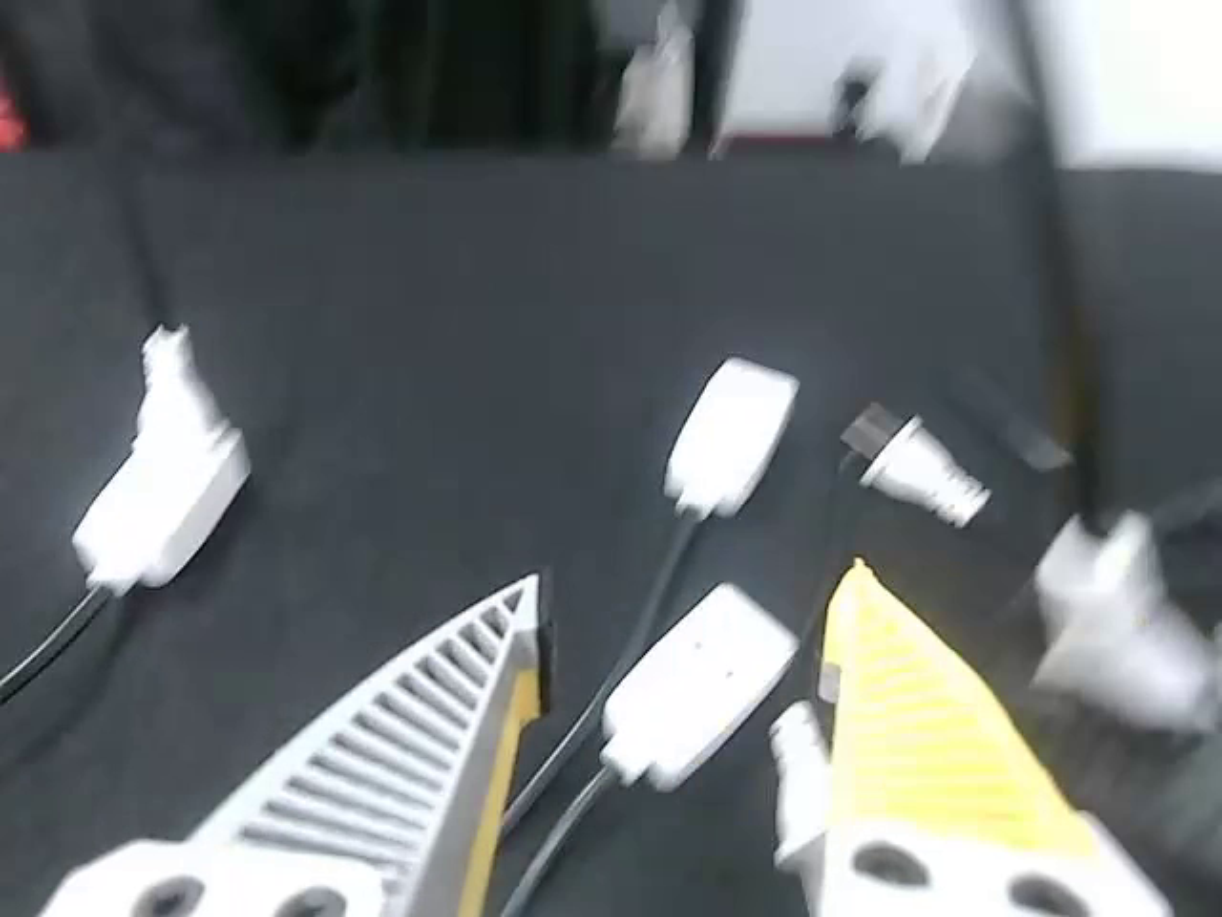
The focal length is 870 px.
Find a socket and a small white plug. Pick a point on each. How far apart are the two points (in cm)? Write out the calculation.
Socket: at (695, 686), depth: about 24.0 cm
Small white plug: at (799, 774), depth: about 23.4 cm
Offset across the image: about 3.4 cm
Depth offset = 24.0 - 23.4 = 0.6 cm
Straight-line distance = sqrt(offset across the image^2 + depth offset^2) = sqrt(3.4^2 + 0.6^2) = 3.5 cm
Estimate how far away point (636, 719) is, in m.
0.235
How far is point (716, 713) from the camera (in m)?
0.236
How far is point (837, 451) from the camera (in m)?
0.327
